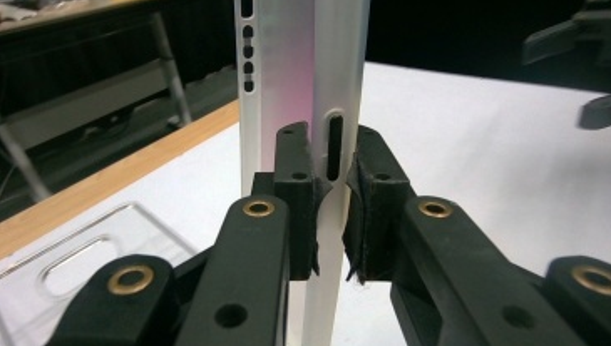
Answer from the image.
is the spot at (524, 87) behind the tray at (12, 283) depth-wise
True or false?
true
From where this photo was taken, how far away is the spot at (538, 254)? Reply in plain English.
The distance between the lens and the spot at (538, 254) is 0.290 metres.
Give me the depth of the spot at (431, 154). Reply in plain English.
Relative to the camera, the spot at (431, 154) sits at a depth of 0.419 metres.
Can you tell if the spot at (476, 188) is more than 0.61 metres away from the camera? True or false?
false
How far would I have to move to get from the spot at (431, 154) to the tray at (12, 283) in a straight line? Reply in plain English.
As the crow flies, the spot at (431, 154) to the tray at (12, 283) is 0.428 metres.
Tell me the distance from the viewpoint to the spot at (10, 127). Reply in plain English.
The z-distance from the camera to the spot at (10, 127) is 1.389 metres.
